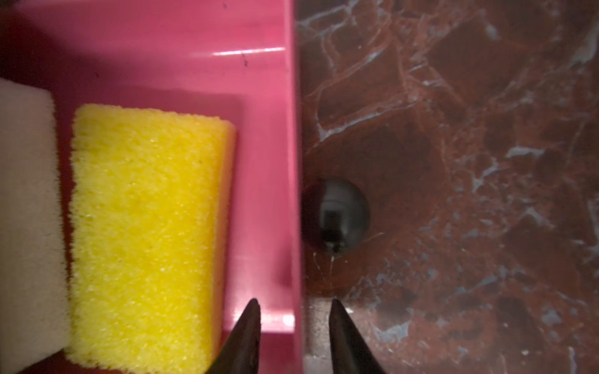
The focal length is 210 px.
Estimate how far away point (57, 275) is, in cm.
10.1
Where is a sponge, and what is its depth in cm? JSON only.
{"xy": [152, 160], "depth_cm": 10.4}
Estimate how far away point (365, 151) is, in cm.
10.9
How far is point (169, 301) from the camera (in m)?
0.102
